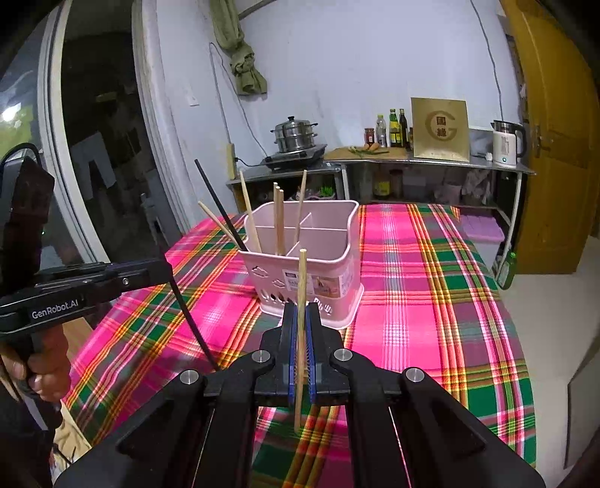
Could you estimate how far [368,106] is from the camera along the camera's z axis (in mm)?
1234

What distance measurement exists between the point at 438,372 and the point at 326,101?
160.9 cm

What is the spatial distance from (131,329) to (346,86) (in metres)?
1.638

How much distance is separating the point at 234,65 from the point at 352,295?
171.2 cm

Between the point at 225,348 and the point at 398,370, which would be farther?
the point at 225,348

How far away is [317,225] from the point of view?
32.5 cm

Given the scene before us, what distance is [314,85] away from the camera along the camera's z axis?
1277 mm

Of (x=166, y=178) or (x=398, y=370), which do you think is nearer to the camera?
(x=398, y=370)

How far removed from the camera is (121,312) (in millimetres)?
397

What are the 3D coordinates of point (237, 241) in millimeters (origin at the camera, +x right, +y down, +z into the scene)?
(-78, -13, 288)

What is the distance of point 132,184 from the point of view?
2416mm

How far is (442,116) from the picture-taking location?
0.762m

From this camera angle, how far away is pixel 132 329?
349 mm

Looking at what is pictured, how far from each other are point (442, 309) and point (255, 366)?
29.1cm

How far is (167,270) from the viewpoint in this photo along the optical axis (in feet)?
0.498

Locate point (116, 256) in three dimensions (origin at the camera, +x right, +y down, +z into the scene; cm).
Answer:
(-236.4, 5.9, 231.9)

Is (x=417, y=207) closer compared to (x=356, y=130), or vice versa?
(x=417, y=207)

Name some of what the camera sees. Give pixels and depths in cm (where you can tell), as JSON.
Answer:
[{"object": "wooden chopstick", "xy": [301, 285]}, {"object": "pink utensil basket", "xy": [330, 270], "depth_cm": 24.3}]
